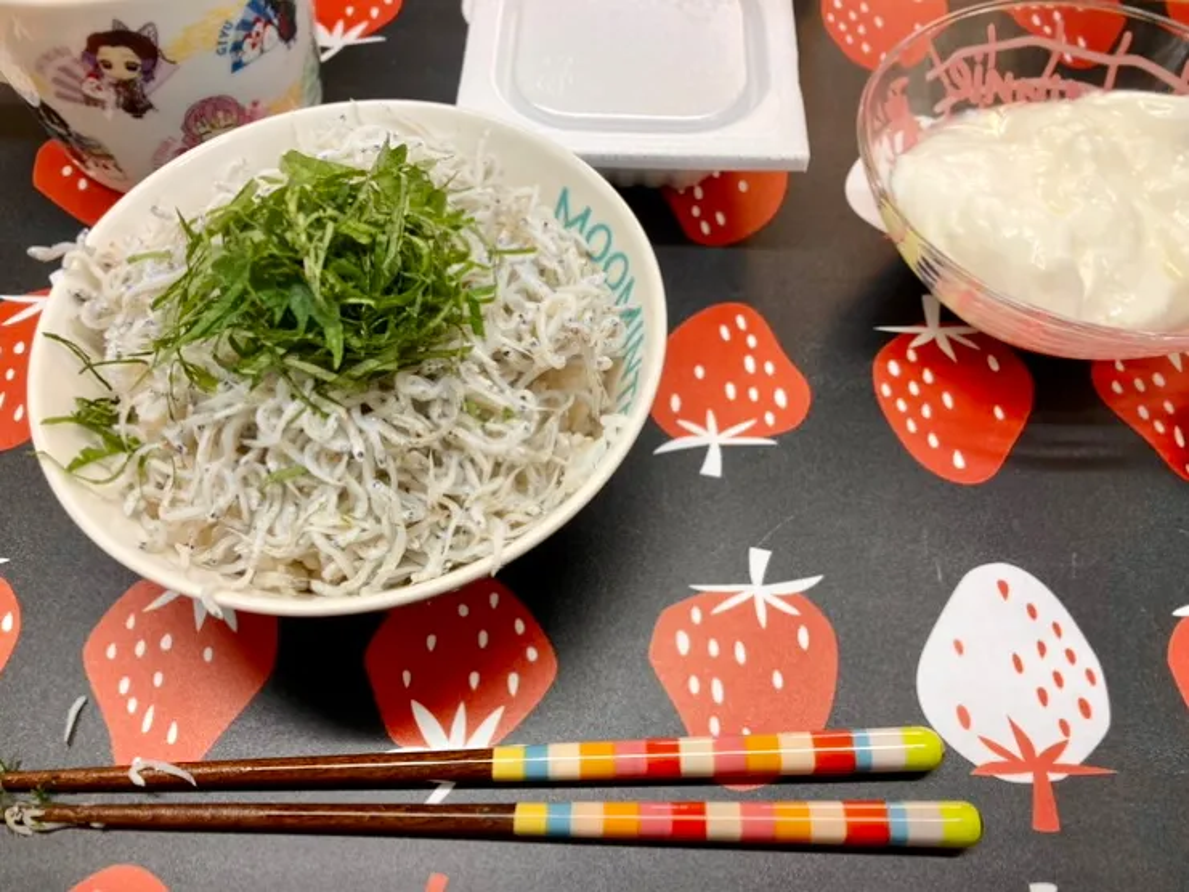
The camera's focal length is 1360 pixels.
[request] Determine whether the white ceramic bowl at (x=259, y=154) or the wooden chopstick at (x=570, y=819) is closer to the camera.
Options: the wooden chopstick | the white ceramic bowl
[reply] the wooden chopstick
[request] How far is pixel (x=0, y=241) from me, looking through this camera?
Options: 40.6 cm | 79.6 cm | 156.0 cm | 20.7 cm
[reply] 40.6 cm
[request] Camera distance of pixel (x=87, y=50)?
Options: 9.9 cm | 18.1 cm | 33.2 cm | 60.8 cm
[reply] 33.2 cm
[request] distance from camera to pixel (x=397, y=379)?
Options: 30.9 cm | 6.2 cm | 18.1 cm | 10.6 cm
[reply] 30.9 cm
